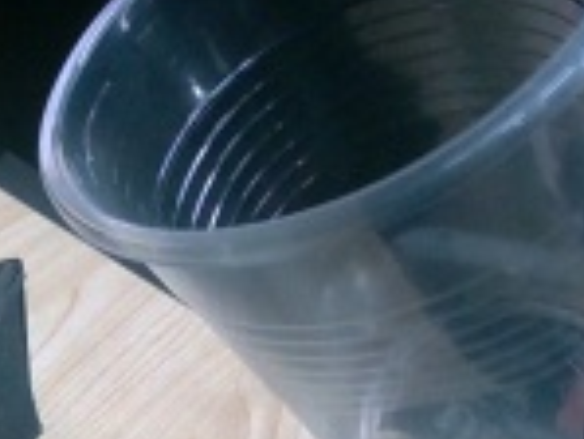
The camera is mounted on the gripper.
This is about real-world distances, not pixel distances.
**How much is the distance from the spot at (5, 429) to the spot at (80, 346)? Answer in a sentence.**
The straight-line distance between the spot at (5, 429) and the spot at (80, 346) is 12.4 in.

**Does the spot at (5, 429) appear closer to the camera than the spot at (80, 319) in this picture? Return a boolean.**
true

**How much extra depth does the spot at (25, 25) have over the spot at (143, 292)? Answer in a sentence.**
The range offset of the spot at (25, 25) beyond the spot at (143, 292) is 31.3 in.

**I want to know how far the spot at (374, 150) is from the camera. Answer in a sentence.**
The depth of the spot at (374, 150) is 5.4 in.

